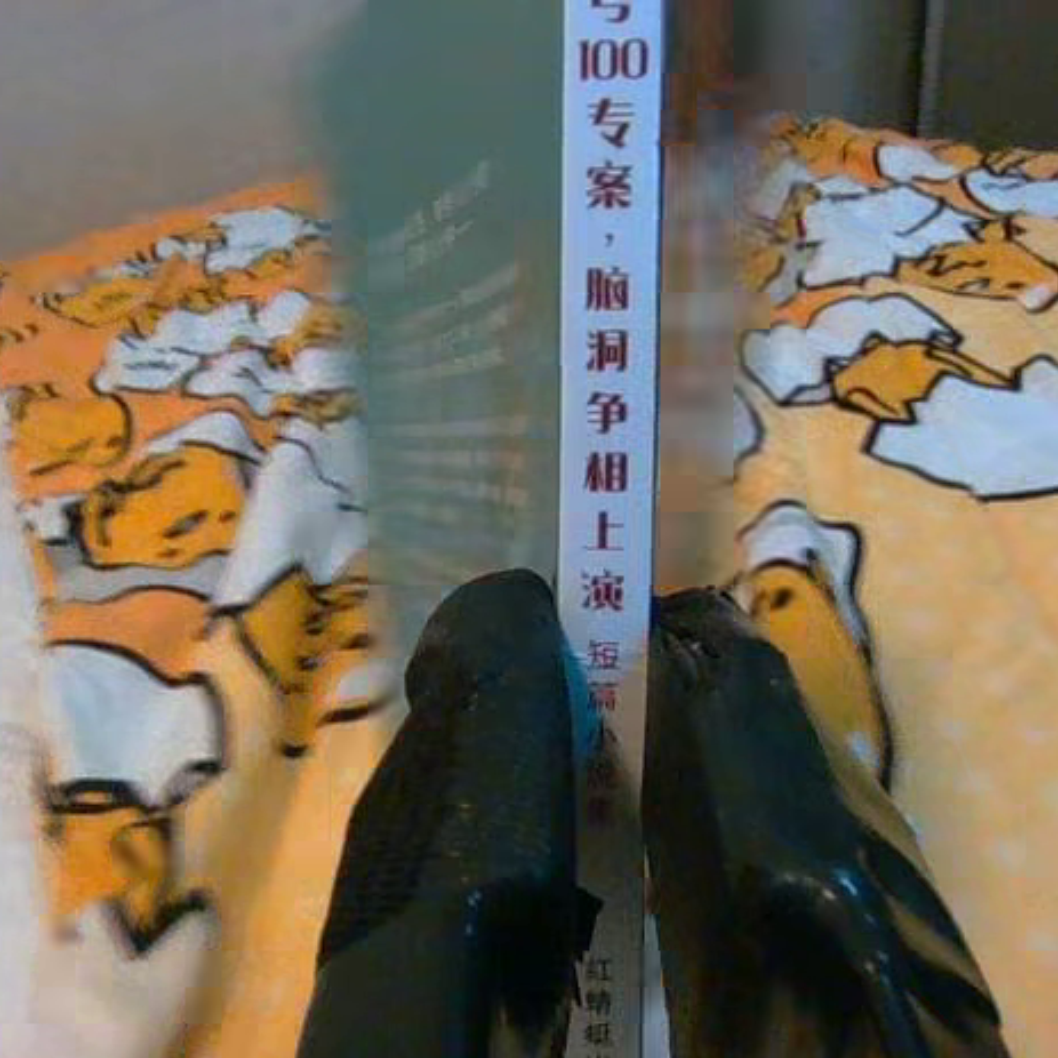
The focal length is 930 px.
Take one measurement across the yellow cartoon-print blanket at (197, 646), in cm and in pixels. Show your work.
True span ≈ 14.2 cm
Opposite edges: (47, 662), (371, 628)
Span in the image = sqrt((371 - 47)^2 + (662 - 628)^2) = 326 px
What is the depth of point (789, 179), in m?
0.866
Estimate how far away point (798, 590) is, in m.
0.377
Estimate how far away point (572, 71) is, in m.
0.074
